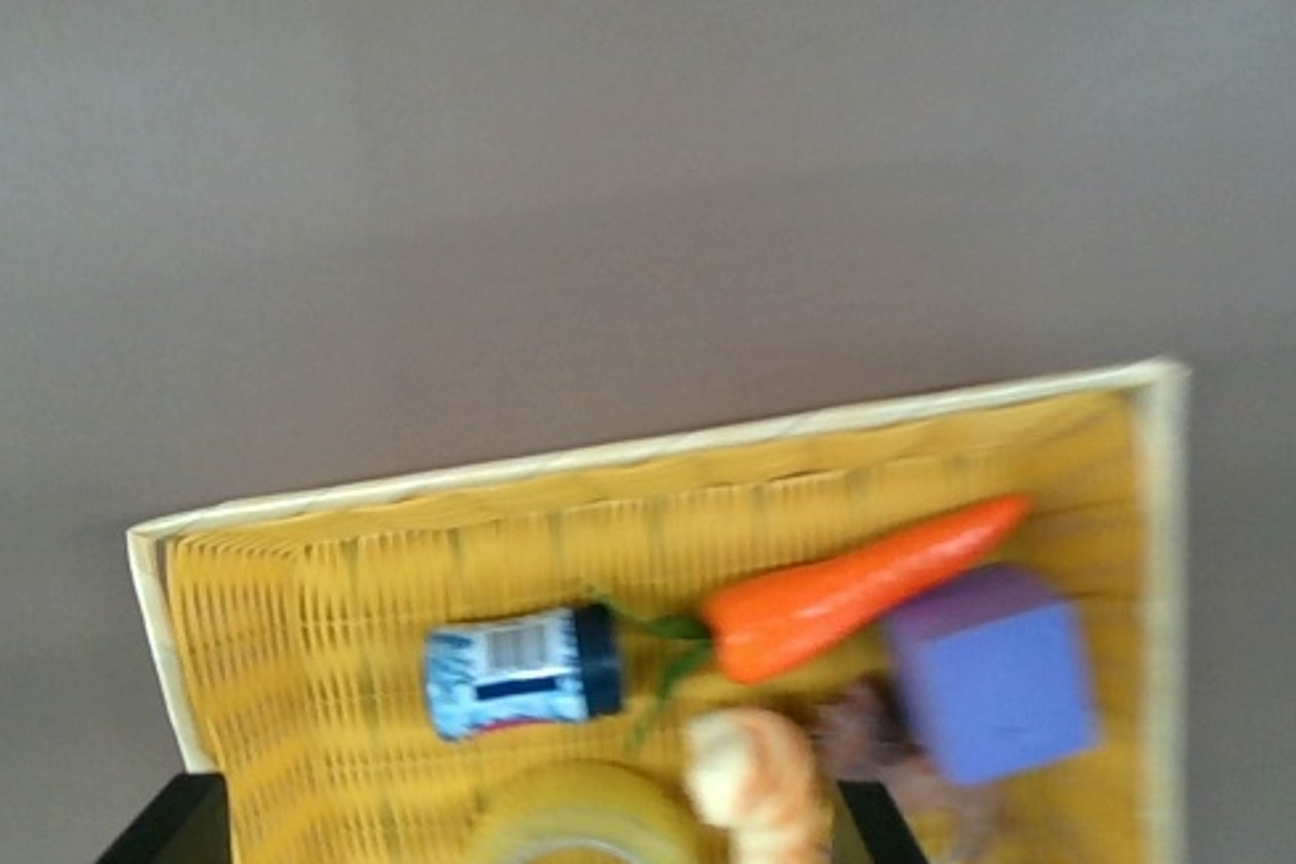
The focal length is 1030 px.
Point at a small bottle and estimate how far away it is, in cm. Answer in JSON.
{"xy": [544, 666], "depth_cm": 40.5}
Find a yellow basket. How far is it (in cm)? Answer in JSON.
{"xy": [292, 605], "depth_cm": 44.0}
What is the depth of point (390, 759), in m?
0.46
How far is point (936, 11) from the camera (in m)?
0.40
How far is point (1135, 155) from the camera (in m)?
0.41
